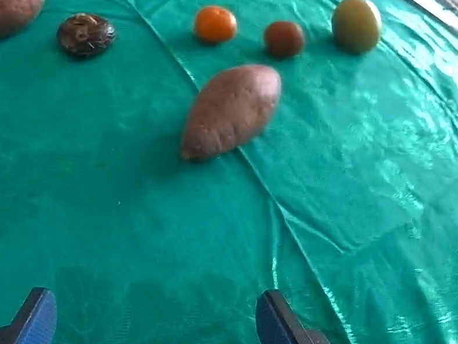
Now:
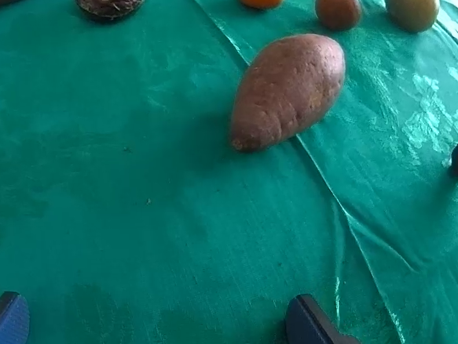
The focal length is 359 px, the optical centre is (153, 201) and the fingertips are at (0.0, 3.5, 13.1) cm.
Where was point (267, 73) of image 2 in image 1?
[211, 99]
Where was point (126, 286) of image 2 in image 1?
[102, 267]
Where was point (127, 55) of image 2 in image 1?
[100, 86]
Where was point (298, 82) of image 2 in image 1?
[235, 104]
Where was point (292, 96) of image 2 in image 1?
[230, 116]
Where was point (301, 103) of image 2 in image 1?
[238, 121]
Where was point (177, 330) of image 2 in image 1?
[142, 299]
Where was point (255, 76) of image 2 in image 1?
[201, 101]
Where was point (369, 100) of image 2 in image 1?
[307, 116]
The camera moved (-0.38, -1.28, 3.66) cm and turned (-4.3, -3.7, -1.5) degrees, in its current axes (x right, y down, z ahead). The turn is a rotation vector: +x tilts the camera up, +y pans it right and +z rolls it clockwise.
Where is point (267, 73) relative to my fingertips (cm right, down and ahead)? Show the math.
Same point in image 1: (211, 99)
Lens distortion: too large to triangulate
Depth: about 12.8 cm
Right of the camera: about 4.4 cm
Down from the camera: about -4.9 cm
Offset = (right, down, depth) - fingertips = (4.4, -4.9, 12.8) - (0.0, 3.5, 13.1) = (4.4, -8.4, -0.3) cm
Would closing now pinch that exact spot? no
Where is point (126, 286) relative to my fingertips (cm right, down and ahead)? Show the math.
Same point in image 1: (102, 267)
Lens distortion: small
Corrected for the turn = (102, 267) rotated by (4.3, 3.7, 1.5) degrees = (125, 238)
Shift in y = 238 - 286 = -48 px
Pixels from centre = 238 - 201 = 37 px
Depth = (focal length * move down - pixels from centre * move ahead) / shift = (359 * (-1.28) - 37 * 3.66) / (-48) = (-459.52 - 135.42) / (-48) = -594.94 / (-48) = 12.4 cm
Right of the camera = (x - centre x) * depth / focal length = (126 - 153) * 12.4 / 359 = -0.9 cm
Down from the camera = (y - centre y) * depth / focal length = (286 - 201) * 12.4 / 359 = 2.9 cm
Offset = (right, down, depth) - fingertips = (-0.9, 2.9, 12.4) - (0.0, 3.5, 13.1) = (-0.9, -0.6, -0.7) cm
Would closing now pinch that exact spot? yes
